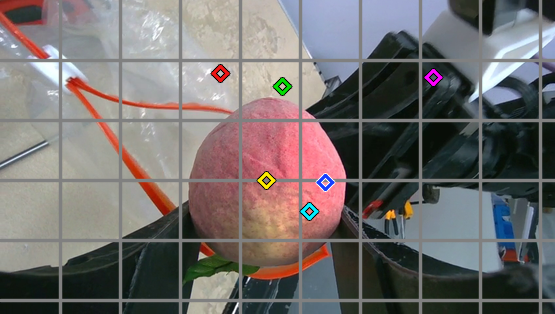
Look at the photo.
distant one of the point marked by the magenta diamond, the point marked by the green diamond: point marked by the green diamond
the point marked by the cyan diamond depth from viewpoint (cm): 10.2
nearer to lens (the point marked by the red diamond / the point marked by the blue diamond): point marked by the blue diamond
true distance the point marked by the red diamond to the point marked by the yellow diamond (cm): 38.4
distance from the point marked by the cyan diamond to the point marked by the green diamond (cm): 49.6
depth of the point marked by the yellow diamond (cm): 9.9
